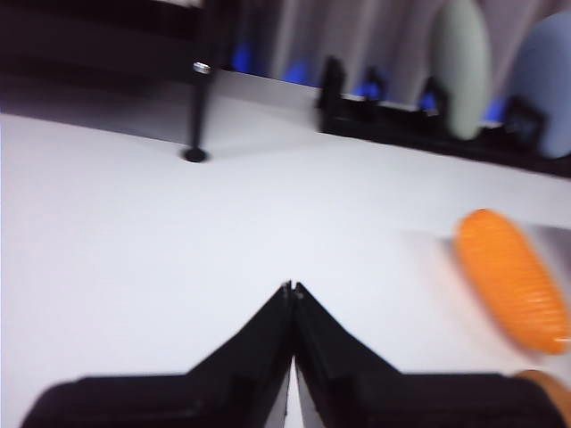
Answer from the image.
Give the depth of the spot at column 520, row 224 relative to the camera. -> About 45.5 cm from the camera.
Compute the norm of the vector from the spot at column 84, row 383 to the spot at column 520, row 224. -> About 49.0 cm, straight-line.
Where along the depth axis is the spot at column 38, row 36, counting from the camera? -> Roughly 33.5 cm.
Say how far the spot at column 542, row 138 is from the spot at column 228, row 233. -> The distance is about 48.2 cm.
